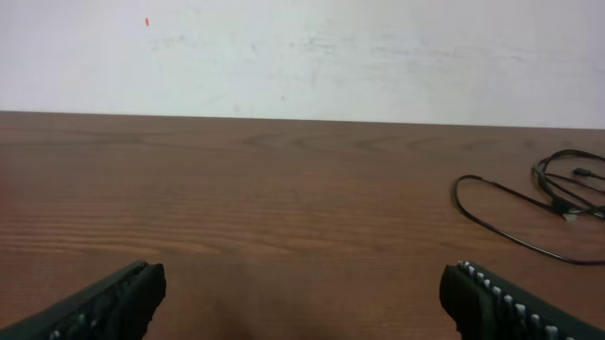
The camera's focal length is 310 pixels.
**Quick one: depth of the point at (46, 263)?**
I'd say 11.1 in.

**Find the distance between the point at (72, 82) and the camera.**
Looks like 22.3 in.

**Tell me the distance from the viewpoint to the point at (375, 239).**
Around 13.3 in.

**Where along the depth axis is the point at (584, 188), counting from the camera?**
Depth: 18.0 in.

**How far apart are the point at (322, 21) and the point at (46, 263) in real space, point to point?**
The distance is about 20.2 in.

